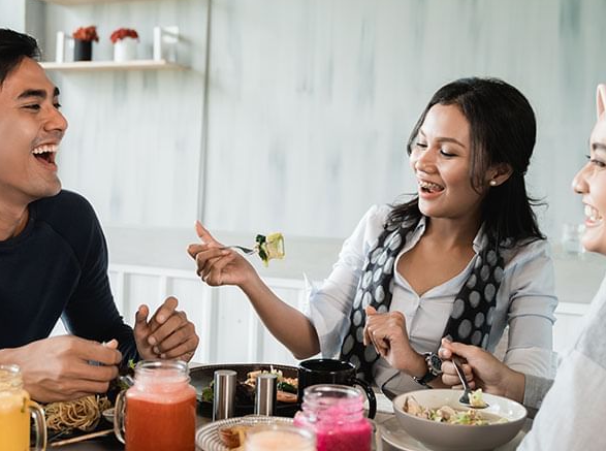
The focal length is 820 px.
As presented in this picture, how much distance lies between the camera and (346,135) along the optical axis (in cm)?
444

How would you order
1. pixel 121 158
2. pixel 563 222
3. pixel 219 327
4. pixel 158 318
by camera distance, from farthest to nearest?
1. pixel 121 158
2. pixel 563 222
3. pixel 219 327
4. pixel 158 318

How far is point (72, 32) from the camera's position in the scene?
4.96 metres

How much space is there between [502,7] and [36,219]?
2957 millimetres

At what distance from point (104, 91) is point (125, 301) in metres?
1.90

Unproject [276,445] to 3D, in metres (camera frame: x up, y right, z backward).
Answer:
(-0.26, -0.03, -0.96)

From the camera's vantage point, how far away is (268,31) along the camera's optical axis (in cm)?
457

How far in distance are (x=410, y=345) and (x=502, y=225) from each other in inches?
20.2

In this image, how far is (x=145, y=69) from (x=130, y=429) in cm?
383

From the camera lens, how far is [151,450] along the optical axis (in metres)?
1.21

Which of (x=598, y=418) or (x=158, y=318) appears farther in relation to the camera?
(x=158, y=318)

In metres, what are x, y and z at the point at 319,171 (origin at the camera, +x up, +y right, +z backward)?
(0.29, 0.09, -4.50)

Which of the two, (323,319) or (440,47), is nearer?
(323,319)

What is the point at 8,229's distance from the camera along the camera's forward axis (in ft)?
5.94

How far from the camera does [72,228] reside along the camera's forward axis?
1.93 meters

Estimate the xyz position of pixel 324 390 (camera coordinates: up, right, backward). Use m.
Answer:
(-0.22, 0.03, -1.12)

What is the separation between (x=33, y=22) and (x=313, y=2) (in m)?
1.79

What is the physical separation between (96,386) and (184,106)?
3537mm

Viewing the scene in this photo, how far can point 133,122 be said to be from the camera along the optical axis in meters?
4.87

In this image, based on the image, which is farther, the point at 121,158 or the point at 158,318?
the point at 121,158

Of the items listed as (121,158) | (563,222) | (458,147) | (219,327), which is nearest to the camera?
(458,147)

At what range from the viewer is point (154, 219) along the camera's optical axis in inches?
191

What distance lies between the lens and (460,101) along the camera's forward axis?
6.80 ft
